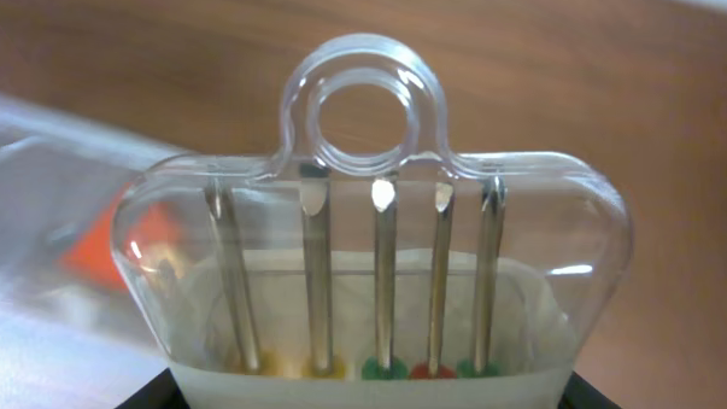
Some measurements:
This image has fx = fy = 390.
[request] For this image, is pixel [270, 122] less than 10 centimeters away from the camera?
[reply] No
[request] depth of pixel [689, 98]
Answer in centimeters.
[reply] 37.9
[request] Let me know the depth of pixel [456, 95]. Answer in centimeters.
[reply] 37.1
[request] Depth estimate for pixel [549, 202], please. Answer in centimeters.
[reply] 35.8
